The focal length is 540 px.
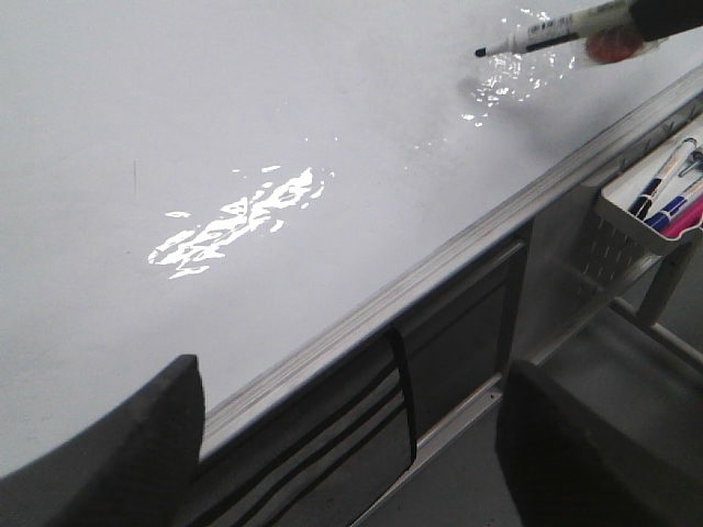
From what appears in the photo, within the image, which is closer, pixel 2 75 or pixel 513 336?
pixel 2 75

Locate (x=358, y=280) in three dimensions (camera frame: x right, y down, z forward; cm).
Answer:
(0.4, 2.3, 32.4)

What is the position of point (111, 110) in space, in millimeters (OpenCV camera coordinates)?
(-118, -64, 267)

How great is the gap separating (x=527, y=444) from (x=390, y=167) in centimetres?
24.6

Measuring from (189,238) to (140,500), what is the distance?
0.212 metres

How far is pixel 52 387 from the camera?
26.0cm

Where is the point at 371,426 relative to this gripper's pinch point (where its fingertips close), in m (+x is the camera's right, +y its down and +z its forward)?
(0.018, 0.135, 0.379)

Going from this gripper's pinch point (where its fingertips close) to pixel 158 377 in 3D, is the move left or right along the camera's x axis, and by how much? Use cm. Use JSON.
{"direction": "left", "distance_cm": 3.4}

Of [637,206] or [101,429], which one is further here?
[637,206]

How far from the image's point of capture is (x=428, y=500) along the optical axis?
1.030 m

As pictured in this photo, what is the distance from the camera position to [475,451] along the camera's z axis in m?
1.078

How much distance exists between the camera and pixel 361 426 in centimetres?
48.2

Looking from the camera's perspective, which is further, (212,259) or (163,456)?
(212,259)

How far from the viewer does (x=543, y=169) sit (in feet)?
1.230

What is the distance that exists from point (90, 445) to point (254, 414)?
0.761 feet

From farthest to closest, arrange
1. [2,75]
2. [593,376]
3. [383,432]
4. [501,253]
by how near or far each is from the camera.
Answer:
[593,376] > [383,432] > [501,253] > [2,75]

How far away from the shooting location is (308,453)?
1.466ft

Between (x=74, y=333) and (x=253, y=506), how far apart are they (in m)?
0.248

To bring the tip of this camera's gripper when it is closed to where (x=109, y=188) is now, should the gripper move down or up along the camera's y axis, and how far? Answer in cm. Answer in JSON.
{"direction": "up", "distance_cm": 5.9}

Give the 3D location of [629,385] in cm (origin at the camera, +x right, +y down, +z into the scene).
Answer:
(57.1, 29.7, 112.5)

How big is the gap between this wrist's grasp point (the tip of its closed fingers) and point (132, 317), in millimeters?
191

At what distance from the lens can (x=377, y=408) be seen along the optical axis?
481mm

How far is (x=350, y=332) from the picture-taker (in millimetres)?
320

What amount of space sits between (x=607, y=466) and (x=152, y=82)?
265mm

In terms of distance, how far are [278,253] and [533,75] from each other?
21.3 centimetres

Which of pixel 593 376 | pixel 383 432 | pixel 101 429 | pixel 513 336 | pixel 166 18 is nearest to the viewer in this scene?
pixel 101 429

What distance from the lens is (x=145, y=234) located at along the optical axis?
0.274 m
